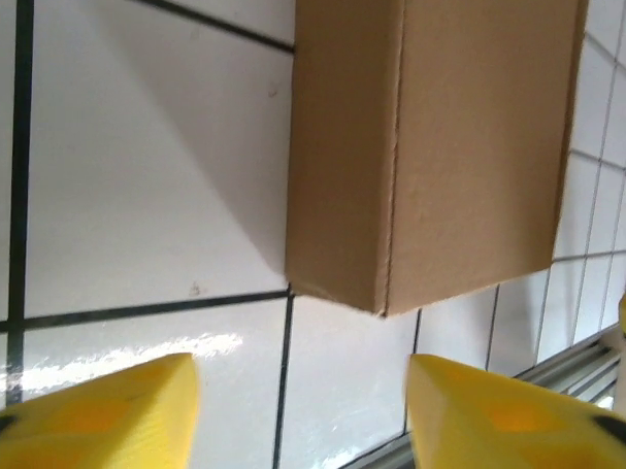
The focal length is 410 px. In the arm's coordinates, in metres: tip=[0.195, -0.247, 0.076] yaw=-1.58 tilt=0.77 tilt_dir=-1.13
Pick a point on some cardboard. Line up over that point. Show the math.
Cardboard: pixel (432, 77)
Spot straight below the gripper: (176, 299)
Offset right in the image ≈ 0.077 m
Offset up in the image ≈ 0.077 m
Image right, in the arm's axes = (cos(yaw), sin(yaw)) = (cos(-1.58), sin(-1.58)) = (-0.009, -1.000)
Image up, in the arm's axes = (-sin(yaw), cos(yaw)) = (1.000, -0.009)
Move = offset right × image right + offset up × image up = 0.077 × (-0.009, -1.000) + 0.077 × (1.000, -0.009) = (0.076, -0.078) m
New position = tip + move = (0.195, -0.247) + (0.076, -0.078) = (0.271, -0.325) m
Distance to move = √(0.076² + (-0.078)²) = 0.109 m
Lined up before moving (within 0.02 m)? 0.109 ≥ 0.02, so no
